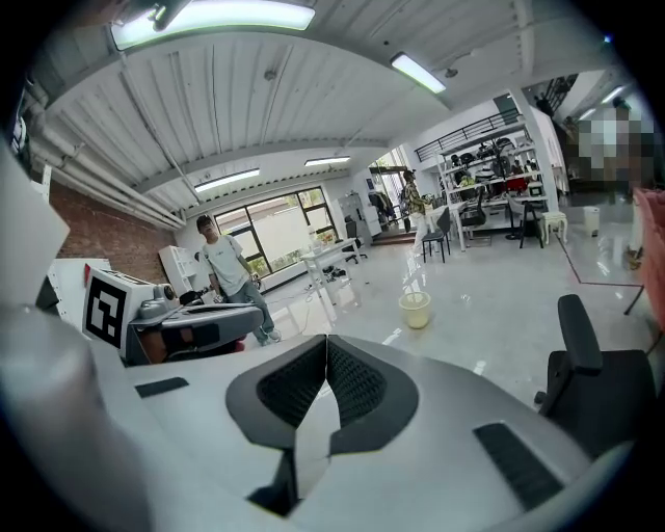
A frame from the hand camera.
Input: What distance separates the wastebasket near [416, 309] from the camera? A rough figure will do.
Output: 1.1 meters
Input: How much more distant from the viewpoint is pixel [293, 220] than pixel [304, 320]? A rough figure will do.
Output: 2.7 meters
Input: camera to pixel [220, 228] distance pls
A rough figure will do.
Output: 3.8 meters
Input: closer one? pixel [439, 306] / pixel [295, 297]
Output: pixel [439, 306]
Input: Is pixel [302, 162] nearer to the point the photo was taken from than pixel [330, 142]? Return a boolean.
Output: false
